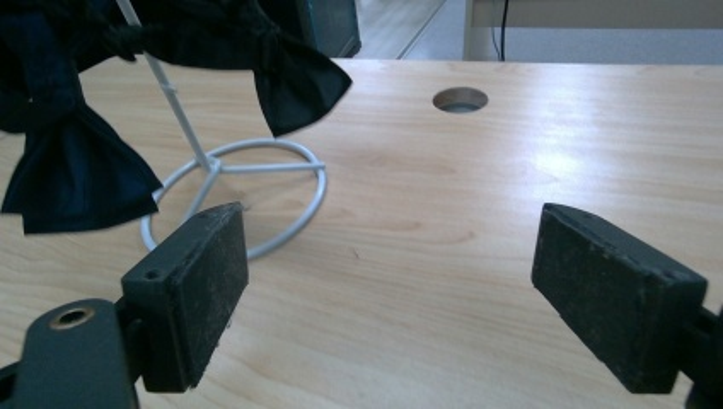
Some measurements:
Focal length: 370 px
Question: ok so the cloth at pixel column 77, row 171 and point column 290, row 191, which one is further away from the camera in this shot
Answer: Point column 290, row 191.

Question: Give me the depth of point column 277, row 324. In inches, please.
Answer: 7.7 in.

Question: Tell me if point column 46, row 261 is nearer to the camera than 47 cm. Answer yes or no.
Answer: Yes.

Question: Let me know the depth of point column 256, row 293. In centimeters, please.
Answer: 21.1 cm.

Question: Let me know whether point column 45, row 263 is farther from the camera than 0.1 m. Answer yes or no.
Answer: Yes.

